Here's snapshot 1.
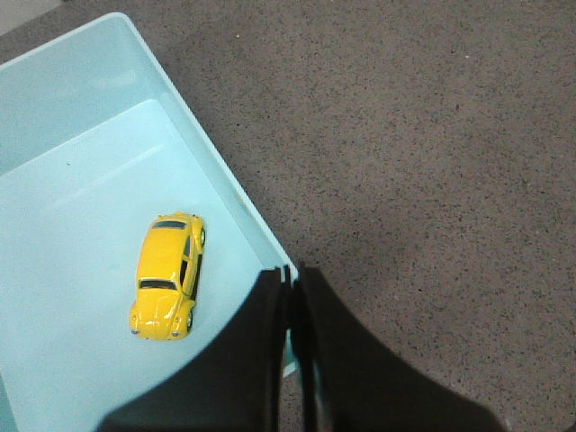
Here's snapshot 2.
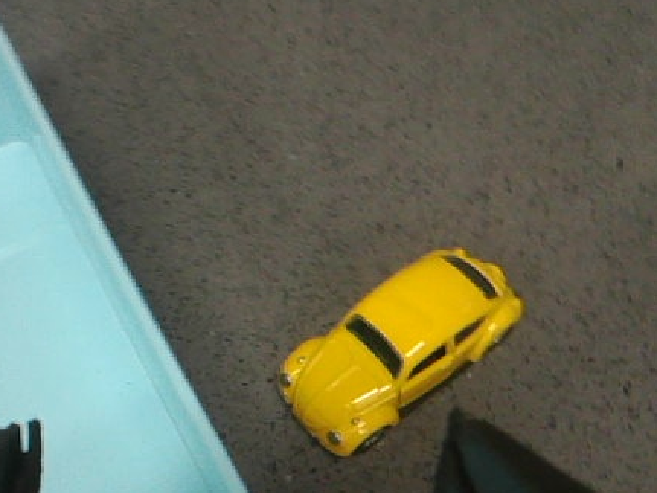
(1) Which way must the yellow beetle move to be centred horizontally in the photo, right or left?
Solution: Left
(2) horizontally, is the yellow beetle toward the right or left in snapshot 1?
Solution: Left
